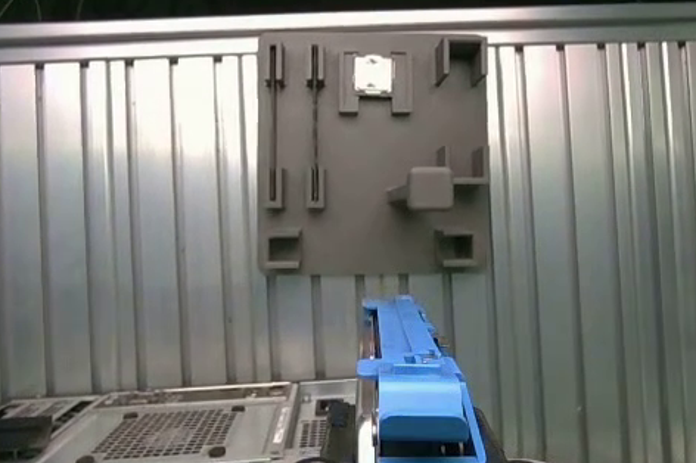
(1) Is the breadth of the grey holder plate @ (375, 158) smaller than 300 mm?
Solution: yes
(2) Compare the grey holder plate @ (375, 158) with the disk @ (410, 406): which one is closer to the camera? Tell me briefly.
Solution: Should be the disk.
